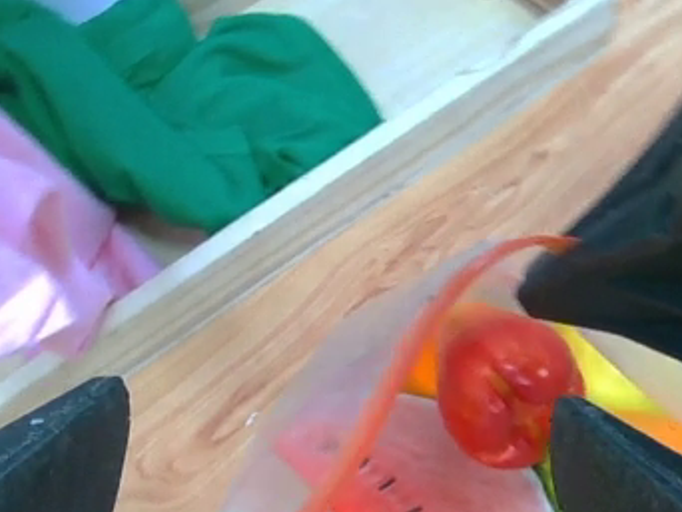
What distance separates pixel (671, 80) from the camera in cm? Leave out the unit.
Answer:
54.8
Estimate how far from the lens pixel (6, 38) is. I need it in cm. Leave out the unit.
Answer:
53.1
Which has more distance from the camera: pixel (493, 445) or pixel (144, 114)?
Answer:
pixel (144, 114)
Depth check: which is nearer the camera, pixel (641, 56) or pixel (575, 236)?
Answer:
pixel (575, 236)
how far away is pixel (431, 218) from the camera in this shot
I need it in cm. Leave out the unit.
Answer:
51.5
